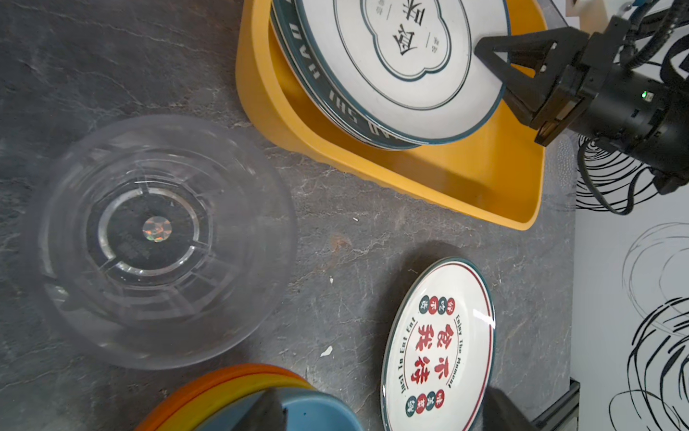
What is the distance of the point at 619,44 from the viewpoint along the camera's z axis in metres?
0.21

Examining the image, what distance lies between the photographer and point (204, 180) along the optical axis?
0.21 metres

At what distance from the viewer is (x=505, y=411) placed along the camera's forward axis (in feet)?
0.25

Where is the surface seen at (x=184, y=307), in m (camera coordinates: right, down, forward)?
(-0.094, 0.051, 0.205)

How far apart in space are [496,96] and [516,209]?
14.6cm

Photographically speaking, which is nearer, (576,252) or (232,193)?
(232,193)

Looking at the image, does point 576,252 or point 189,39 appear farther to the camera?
point 576,252

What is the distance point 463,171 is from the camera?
1.242ft

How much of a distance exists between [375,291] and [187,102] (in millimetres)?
201

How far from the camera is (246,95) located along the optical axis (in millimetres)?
191

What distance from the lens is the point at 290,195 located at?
244 millimetres

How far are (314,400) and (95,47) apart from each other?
19.9 cm

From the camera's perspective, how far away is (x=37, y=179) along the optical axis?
0.558 feet

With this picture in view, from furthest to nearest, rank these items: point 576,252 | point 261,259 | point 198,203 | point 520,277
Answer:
point 576,252
point 520,277
point 261,259
point 198,203

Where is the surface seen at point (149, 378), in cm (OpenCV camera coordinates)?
(-10.8, 8.6, 19.6)

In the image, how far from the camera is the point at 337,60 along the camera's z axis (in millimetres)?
226

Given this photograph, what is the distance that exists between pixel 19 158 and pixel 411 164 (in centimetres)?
26.7

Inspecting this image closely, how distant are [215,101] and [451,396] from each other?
1.191ft

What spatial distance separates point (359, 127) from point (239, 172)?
0.09 meters

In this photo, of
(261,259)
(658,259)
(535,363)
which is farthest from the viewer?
(658,259)

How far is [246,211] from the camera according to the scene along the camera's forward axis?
227 millimetres

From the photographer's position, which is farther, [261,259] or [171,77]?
[261,259]

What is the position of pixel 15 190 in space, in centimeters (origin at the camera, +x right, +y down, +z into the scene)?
(-14.8, -1.1, 16.6)
